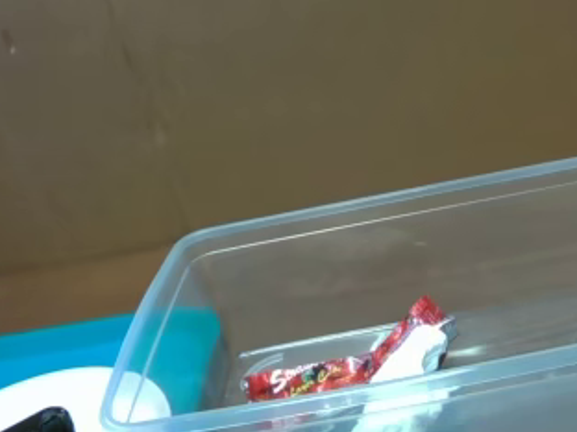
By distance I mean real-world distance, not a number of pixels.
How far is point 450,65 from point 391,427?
16.11 inches

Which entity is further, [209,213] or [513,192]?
[209,213]

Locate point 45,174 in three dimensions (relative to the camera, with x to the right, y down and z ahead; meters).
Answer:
(-0.239, -0.041, 0.633)

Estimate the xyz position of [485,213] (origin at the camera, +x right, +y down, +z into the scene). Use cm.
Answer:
(13.2, -0.2, 38.8)

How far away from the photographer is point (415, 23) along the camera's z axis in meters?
0.546

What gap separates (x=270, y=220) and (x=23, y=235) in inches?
14.77

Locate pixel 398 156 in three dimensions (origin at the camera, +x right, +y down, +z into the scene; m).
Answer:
(0.113, -0.061, 0.601)

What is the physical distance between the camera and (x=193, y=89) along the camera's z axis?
0.586 metres

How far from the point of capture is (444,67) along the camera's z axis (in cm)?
56.1

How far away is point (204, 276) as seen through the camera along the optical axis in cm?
40.4

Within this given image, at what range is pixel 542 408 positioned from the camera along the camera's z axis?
235 millimetres

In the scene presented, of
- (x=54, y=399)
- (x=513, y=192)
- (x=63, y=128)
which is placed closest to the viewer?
(x=513, y=192)

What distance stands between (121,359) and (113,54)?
0.368 meters

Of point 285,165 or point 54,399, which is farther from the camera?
point 285,165

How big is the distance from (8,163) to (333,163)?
32.2cm

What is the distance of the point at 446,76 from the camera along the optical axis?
0.564m

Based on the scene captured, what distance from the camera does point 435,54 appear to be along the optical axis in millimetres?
556

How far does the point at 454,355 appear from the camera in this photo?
1.240 feet

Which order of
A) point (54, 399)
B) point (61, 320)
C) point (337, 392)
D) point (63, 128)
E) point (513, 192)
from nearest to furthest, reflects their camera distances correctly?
point (337, 392) < point (513, 192) < point (54, 399) < point (61, 320) < point (63, 128)

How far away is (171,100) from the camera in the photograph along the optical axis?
0.592 meters

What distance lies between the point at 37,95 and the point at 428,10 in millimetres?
374

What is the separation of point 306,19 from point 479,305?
304mm

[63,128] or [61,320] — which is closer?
[61,320]
